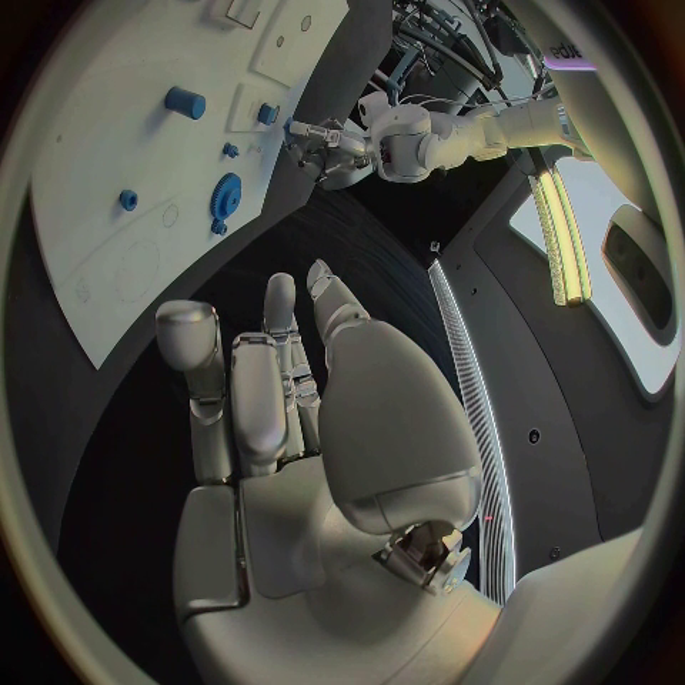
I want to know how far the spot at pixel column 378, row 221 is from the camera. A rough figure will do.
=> Approximately 237 centimetres.
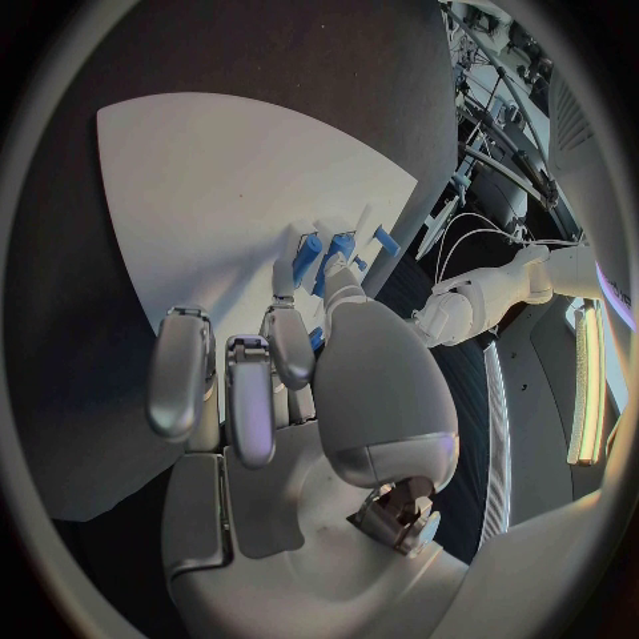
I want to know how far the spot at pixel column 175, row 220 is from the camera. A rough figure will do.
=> Approximately 7 centimetres.
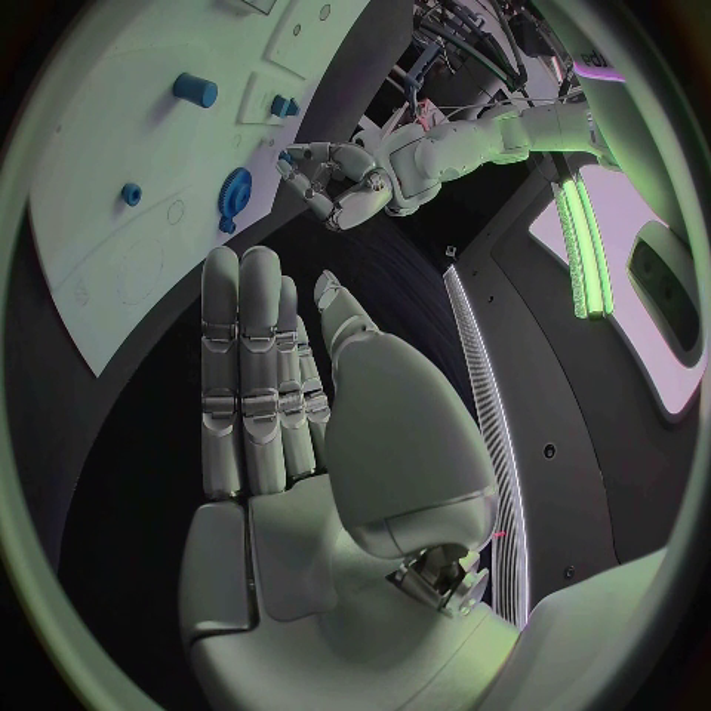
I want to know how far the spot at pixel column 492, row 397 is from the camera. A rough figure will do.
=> Approximately 151 centimetres.
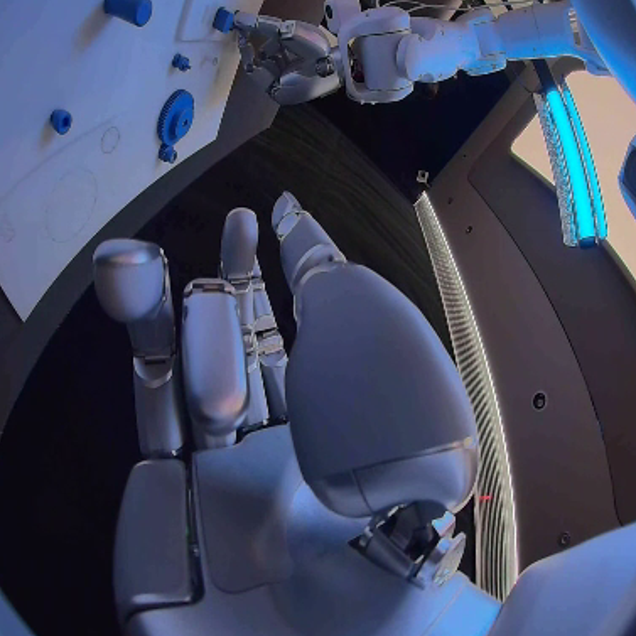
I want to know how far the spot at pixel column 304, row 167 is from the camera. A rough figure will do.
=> Approximately 138 centimetres.
